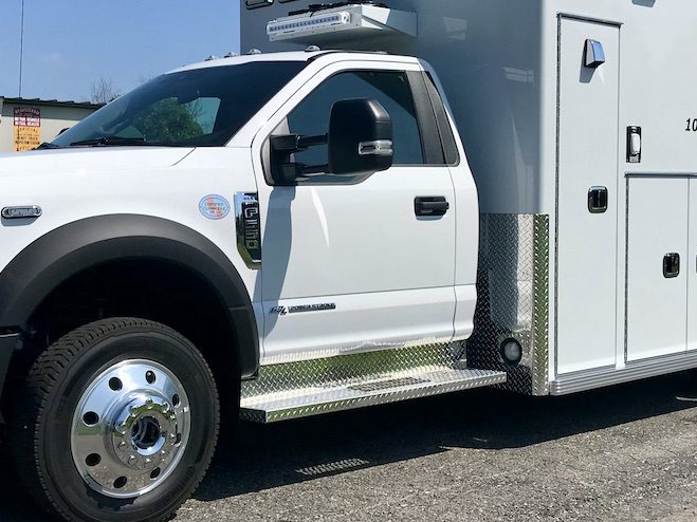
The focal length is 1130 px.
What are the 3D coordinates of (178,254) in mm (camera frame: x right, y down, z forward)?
(-734, -30, 4862)

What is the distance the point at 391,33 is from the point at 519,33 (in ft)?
2.78

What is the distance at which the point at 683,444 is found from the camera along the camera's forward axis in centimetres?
687

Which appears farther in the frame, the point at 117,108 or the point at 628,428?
the point at 628,428

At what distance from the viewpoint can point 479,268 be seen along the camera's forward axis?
6486mm

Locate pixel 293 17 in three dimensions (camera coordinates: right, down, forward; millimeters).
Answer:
(-344, -1521, 7031)

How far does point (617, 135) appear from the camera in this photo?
6.79 m

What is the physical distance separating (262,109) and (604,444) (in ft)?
9.77

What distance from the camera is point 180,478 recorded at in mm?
4926

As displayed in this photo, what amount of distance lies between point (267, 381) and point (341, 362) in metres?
0.43

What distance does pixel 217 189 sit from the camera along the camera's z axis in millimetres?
5096

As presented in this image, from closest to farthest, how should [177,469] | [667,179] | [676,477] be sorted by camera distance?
[177,469] → [676,477] → [667,179]

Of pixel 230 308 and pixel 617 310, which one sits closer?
pixel 230 308

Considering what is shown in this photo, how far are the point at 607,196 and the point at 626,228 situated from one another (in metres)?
0.29

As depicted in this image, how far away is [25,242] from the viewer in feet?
14.7

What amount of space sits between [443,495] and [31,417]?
211 centimetres

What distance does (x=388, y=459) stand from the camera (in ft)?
20.6

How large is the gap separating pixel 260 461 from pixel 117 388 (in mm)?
1603

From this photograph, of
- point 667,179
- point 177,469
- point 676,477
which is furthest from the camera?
point 667,179

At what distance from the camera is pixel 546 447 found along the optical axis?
6680 mm

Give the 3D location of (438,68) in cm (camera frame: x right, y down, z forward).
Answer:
(53, -114, 672)

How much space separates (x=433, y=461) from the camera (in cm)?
625
